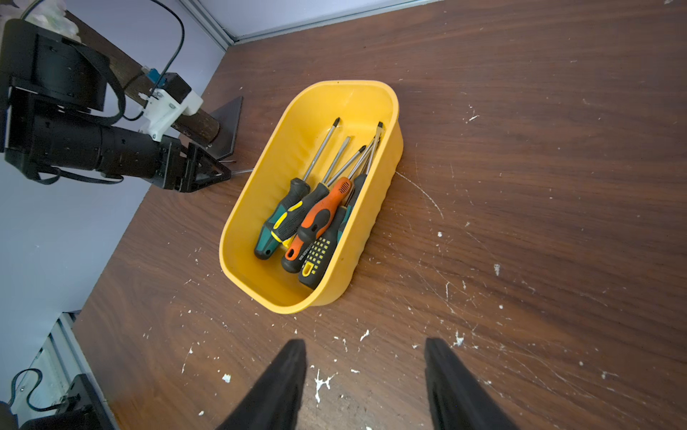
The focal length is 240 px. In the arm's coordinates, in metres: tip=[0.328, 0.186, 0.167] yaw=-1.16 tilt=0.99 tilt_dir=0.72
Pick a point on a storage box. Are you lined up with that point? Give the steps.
Storage box: at (253, 208)
Spot straight below the gripper: (424, 349)
Gap right in the picture ~ -0.190 m
Gap up in the picture ~ 0.148 m
Picture right, in the arm's axes = (cos(yaw), sin(yaw)) = (cos(-1.16), sin(-1.16)) = (0.399, -0.917)
Picture up, in the arm's axes = (-sin(yaw), cos(yaw)) = (0.917, 0.399)
Move = gap right * picture right + gap up * picture up = -0.190 * (0.399, -0.917) + 0.148 * (0.917, 0.399) = (0.060, 0.233) m
New position = tip + move = (0.328, 0.186) + (0.060, 0.233) = (0.388, 0.419) m
Distance to move = sqrt(0.060**2 + 0.233**2) = 0.241 m
Lined up (within 0.02 m)? 0.241 >= 0.02, so no
